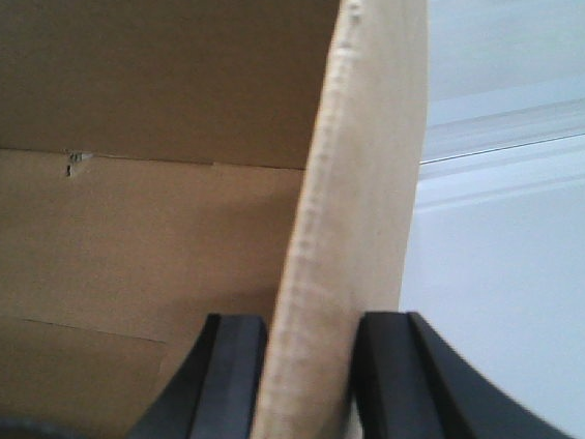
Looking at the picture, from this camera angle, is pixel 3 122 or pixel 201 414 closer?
pixel 201 414

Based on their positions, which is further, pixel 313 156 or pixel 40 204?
pixel 40 204

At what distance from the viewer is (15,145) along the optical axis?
0.426 metres

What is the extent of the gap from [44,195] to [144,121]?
125 millimetres

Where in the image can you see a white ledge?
(534, 142)

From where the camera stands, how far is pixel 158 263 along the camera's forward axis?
14.49 inches

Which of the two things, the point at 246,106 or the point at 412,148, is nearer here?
the point at 412,148

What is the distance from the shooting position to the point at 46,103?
13.60 inches

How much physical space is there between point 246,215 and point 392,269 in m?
0.197

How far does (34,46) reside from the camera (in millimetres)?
283

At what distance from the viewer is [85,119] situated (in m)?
0.358

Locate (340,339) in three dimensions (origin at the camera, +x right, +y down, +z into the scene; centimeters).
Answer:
(0.8, 2.1, 9.1)

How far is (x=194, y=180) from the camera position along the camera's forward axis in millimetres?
389

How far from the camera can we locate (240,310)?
348 millimetres

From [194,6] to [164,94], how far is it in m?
0.091

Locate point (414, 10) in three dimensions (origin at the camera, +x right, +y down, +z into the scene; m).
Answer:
(0.036, -0.061, 0.148)

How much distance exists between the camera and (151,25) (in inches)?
9.76
